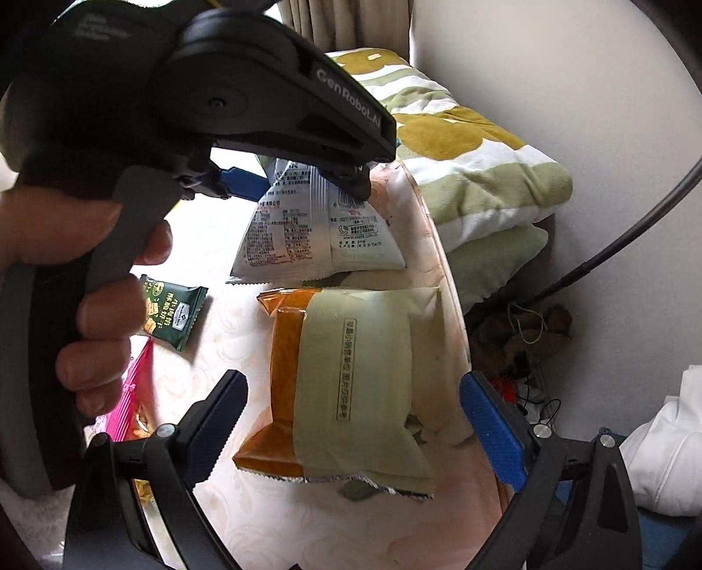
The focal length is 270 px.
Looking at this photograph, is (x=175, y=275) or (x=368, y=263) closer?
(x=368, y=263)

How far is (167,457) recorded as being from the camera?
5.3cm

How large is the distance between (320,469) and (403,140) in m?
0.456

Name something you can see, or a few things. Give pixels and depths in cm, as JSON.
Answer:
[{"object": "pink packet", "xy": [131, 403], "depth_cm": 13.7}, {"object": "small green packet", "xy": [175, 316], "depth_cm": 17.2}]

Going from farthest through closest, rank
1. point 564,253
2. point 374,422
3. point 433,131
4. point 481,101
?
point 481,101 → point 564,253 → point 433,131 → point 374,422

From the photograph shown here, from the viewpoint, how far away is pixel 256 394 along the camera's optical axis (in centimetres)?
15.4

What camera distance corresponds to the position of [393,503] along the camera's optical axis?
12.2cm

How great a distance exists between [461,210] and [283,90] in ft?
1.164

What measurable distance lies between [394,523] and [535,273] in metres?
0.612

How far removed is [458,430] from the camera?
0.129m

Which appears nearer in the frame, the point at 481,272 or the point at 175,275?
the point at 175,275

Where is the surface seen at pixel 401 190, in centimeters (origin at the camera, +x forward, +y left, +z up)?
(18.4, -3.7, 7.9)

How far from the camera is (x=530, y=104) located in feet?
1.355

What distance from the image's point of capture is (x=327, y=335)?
0.110m

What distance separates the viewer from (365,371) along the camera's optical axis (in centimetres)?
10.4

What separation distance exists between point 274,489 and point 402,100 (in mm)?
711

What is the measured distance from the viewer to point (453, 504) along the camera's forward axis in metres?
0.115

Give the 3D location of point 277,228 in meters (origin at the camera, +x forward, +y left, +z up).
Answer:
(0.131, 0.038, 0.036)
